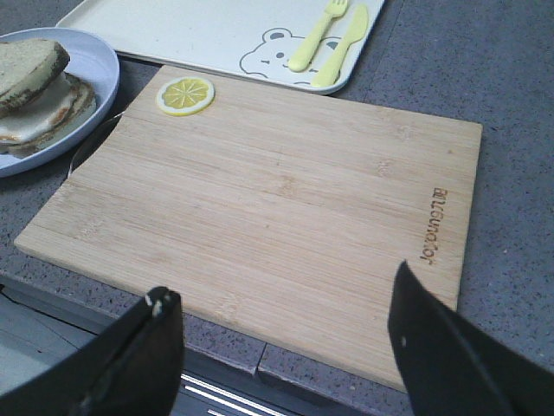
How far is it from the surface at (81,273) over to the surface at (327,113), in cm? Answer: 25.3 cm
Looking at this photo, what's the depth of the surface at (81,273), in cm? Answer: 33.1 cm
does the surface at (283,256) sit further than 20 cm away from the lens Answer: yes
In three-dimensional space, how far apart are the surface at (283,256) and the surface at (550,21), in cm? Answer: 43.8 cm
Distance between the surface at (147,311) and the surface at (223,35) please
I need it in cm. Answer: 47.6 cm
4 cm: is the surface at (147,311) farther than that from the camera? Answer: yes
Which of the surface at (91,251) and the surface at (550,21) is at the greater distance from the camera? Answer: the surface at (550,21)
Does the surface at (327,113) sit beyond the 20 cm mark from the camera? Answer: yes
